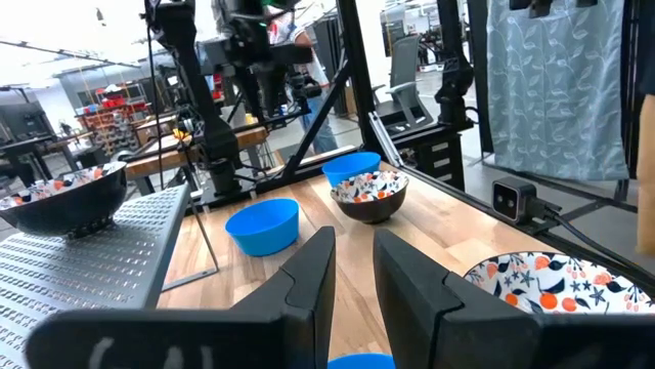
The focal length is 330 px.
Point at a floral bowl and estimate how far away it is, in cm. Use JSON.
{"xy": [362, 193], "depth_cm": 62.2}
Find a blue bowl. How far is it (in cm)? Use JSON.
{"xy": [251, 221], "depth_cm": 61.5}
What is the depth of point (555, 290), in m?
0.31
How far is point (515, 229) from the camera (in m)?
0.48
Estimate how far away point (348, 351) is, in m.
0.33
